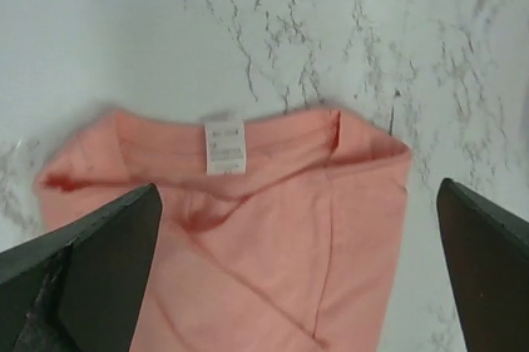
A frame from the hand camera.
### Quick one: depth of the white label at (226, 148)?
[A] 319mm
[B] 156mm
[A] 319mm

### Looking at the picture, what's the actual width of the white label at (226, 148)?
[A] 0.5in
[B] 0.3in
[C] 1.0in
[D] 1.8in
[C] 1.0in

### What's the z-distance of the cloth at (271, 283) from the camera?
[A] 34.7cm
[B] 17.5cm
[A] 34.7cm

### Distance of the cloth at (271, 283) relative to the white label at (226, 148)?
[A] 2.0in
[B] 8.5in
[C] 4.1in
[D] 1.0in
[C] 4.1in

